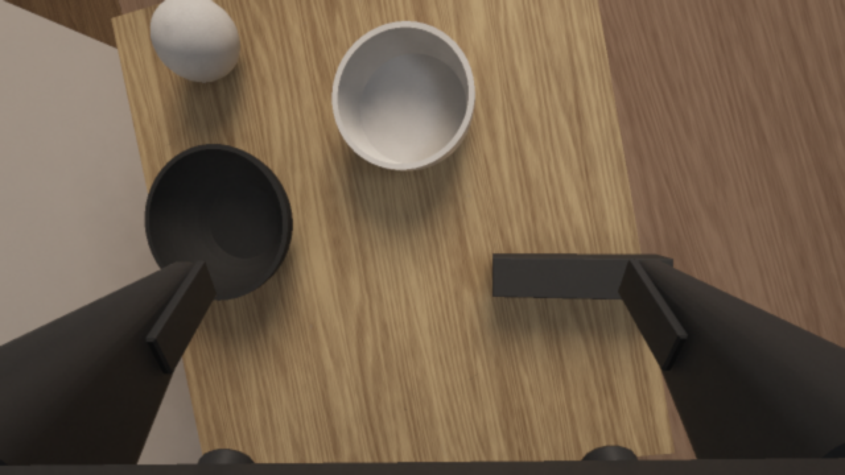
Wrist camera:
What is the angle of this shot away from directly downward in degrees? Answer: 10 degrees
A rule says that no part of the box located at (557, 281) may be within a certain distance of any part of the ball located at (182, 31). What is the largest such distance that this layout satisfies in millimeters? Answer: 231 millimetres
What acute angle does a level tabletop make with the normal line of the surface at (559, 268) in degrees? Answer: 90 degrees
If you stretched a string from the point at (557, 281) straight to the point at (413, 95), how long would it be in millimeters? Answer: 164 millimetres
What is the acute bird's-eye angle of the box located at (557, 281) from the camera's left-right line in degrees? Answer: 1 degree
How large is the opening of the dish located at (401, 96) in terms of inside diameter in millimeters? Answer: 86 millimetres
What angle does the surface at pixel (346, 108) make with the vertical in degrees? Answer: 4 degrees
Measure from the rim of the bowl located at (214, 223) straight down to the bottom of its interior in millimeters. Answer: 37 millimetres
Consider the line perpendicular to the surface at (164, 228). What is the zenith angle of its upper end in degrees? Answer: 71 degrees
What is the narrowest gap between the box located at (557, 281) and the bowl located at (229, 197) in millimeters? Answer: 140 millimetres
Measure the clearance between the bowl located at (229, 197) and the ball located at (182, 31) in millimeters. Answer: 48 millimetres
